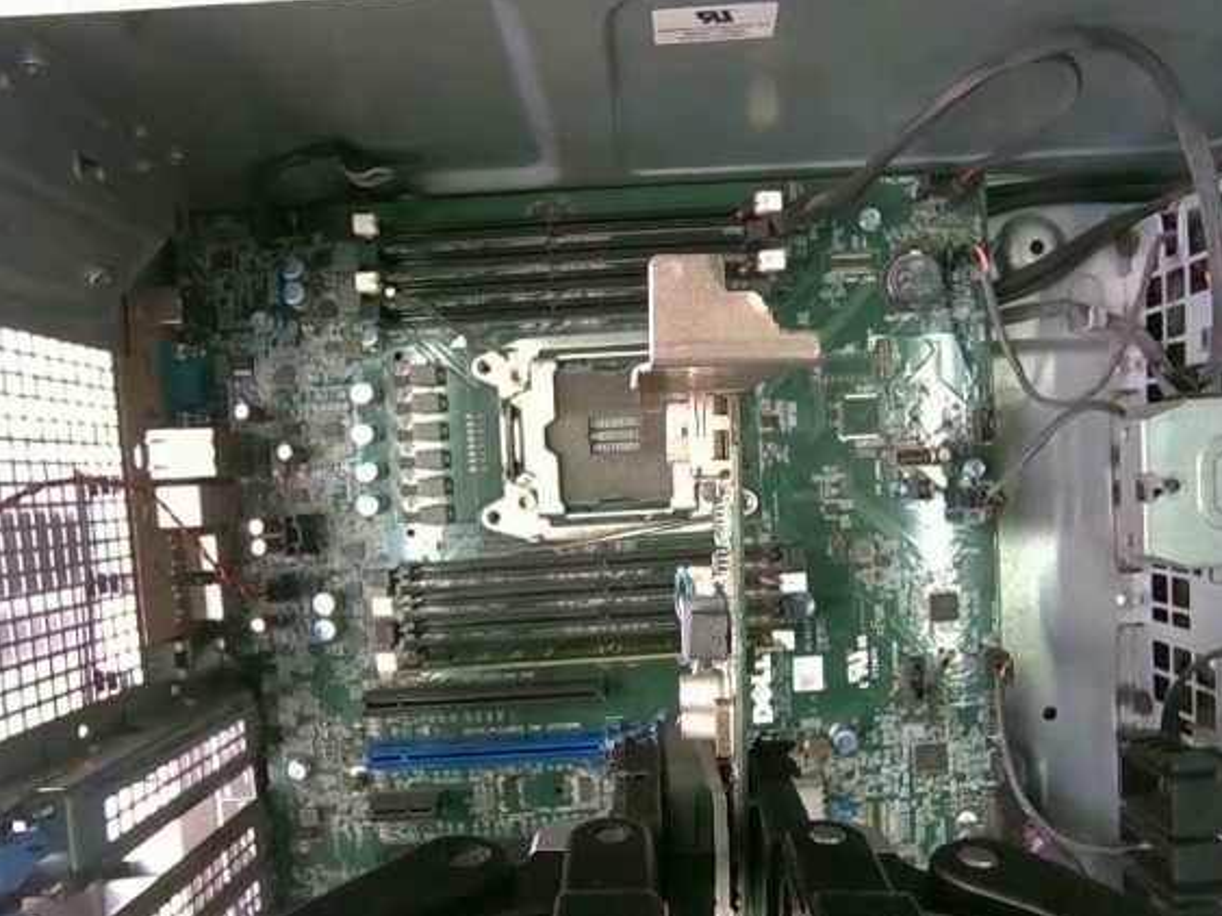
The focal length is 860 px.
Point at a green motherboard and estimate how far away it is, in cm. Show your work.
Pixel: (472, 545)
Endpoints: (237, 558), (989, 506)
Size in the image = √((989 - 237)² + (558 - 506)²) = 754 px
Physical size ≈ 27.8 cm
Depth = focal length × physical size / size in the image = 860 × 27.8 / 754 = 31.7 cm
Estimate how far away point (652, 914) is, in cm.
8.7
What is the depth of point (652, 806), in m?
0.123
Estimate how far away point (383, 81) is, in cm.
23.0
